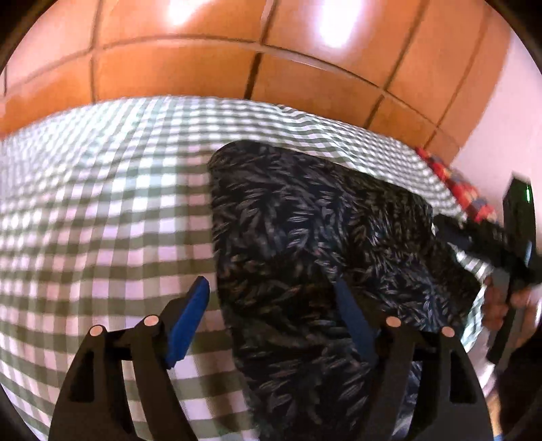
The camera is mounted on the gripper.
Question: Compute the depth of the point at <141, 336> in camera coordinates. In millimetres, please. Just the number.
Answer: 60

Question: Compute the depth of the point at <180, 240> in camera coordinates. In millimetres, please. Just the number.
Answer: 159

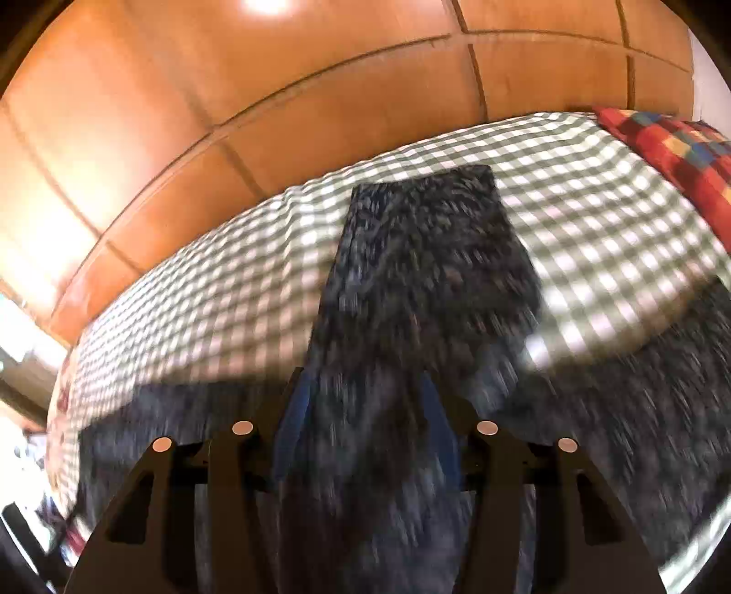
Question: Compute the depth of the point at <499, 181> in camera coordinates. In millimetres, please. Just the number.
Answer: 251

Question: Compute the depth of the point at <360, 150> in camera coordinates. In millimetres, please. Just the number.
Answer: 396

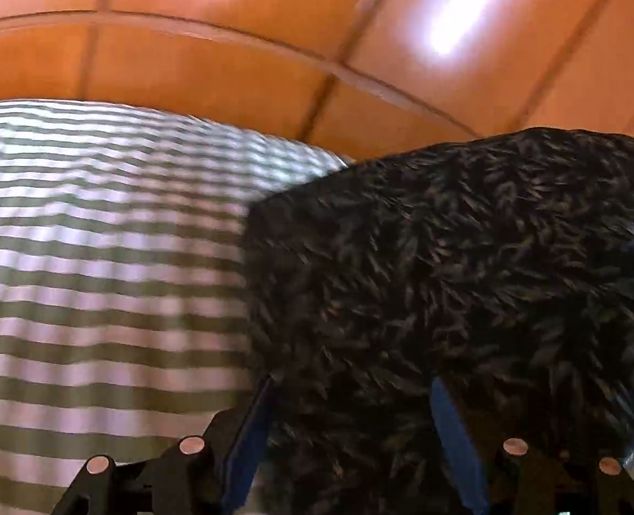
Question: Compute the depth of the point at <282, 81> in camera coordinates. In millimetres, please. Just the number.
Answer: 472

Question: Compute the depth of the point at <584, 110> in camera coordinates. In millimetres, please. Just the number.
Answer: 564

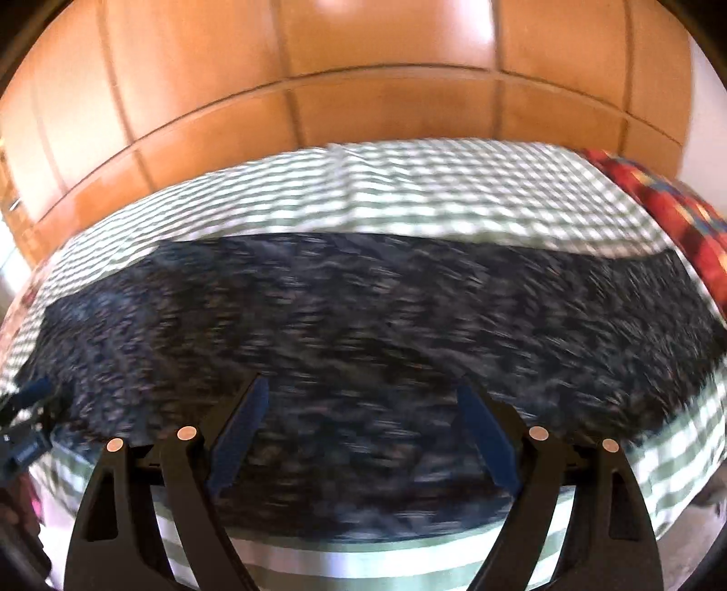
Question: Compute the depth of the point at <561, 497> in camera coordinates. In millimetres, please. Just the number.
Answer: 86

Question: Compute the depth of the point at <218, 120> in camera coordinates. In millimetres, please. Just the number.
Answer: 403

